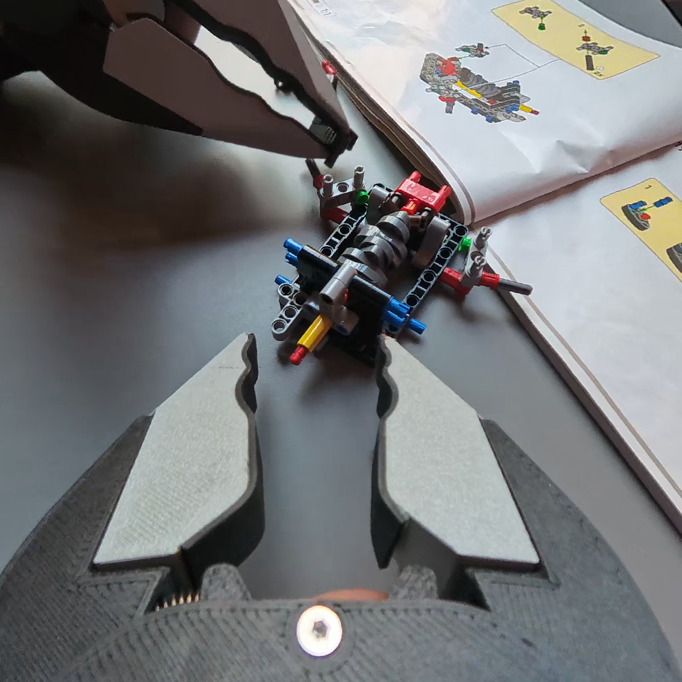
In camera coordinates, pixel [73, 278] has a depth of 0.18 m.
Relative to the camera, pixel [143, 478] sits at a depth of 0.07 m.
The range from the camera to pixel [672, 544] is 0.15 m.
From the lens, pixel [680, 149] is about 0.24 m away.
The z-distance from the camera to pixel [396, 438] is 0.09 m.
